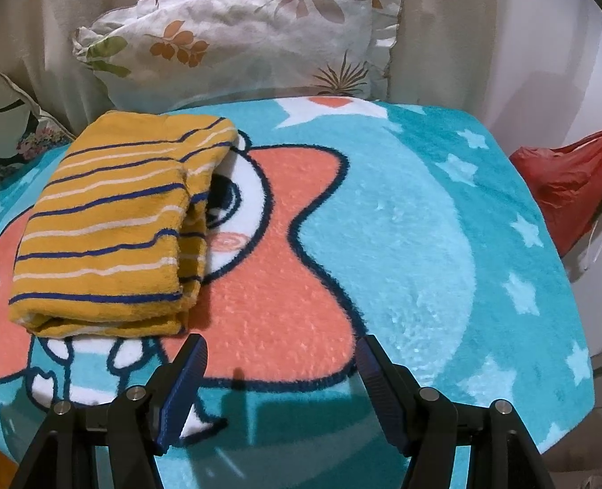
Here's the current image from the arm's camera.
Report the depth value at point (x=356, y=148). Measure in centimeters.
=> That's 28.7 cm.
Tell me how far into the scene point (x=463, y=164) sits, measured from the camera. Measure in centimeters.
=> It's roughly 28.8 cm from the lens.
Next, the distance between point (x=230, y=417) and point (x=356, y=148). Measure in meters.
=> I get 0.278 m.
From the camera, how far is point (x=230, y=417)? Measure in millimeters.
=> Point (x=230, y=417) sits about 143 mm away.
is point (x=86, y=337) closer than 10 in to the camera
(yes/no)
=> yes
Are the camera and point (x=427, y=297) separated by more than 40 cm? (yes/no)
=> no
